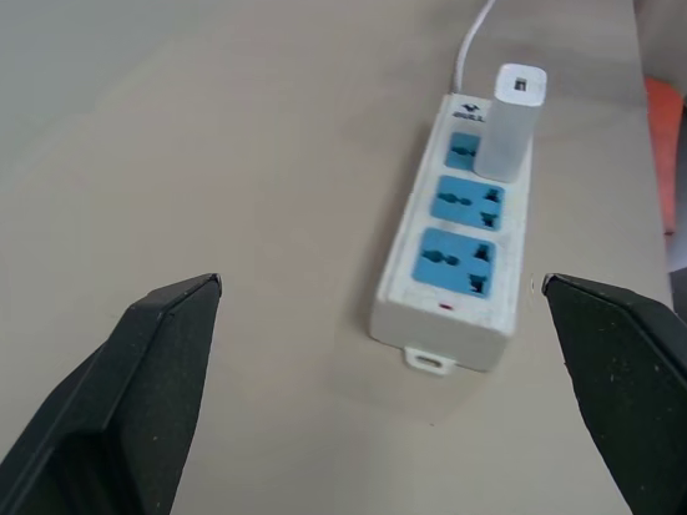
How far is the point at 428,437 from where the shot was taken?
20.0 centimetres

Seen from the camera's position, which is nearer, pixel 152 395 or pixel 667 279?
pixel 152 395

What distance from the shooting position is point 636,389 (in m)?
0.07

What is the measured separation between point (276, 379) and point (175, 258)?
0.09 meters

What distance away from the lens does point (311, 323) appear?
0.23 metres

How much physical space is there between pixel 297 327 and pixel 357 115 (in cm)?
17.9

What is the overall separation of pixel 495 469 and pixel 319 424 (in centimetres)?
7.1

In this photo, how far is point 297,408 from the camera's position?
0.670 feet

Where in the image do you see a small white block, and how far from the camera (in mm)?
[515,124], 224 mm

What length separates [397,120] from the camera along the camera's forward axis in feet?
1.13

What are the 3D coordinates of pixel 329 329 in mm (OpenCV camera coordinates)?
(-6, 34, 231)

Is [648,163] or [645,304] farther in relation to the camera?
[648,163]

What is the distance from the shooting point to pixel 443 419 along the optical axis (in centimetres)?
20.5

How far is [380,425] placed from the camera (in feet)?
0.66

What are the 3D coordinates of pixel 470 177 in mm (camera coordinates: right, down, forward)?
(64, -40, 249)

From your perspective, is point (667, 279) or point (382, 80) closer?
point (667, 279)

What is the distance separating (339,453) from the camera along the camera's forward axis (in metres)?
0.19

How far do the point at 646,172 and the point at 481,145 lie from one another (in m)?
0.15
